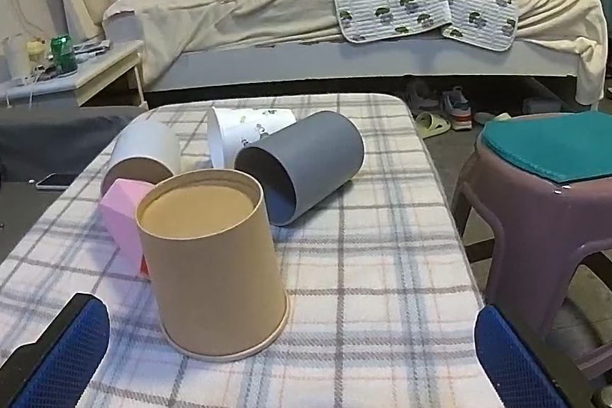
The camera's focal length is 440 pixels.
Query: Please tell me how long the brown paper cup at x=205, y=229 is.
Result: approximately 11.8 cm
Query: How wide should I open the fingers to get around the brown paper cup at x=205, y=229?
Result: approximately 7.2 cm
Query: Which of the purple stool at x=553, y=229 or the brown paper cup at x=205, y=229 is the shorter distance from the camera?
Result: the brown paper cup
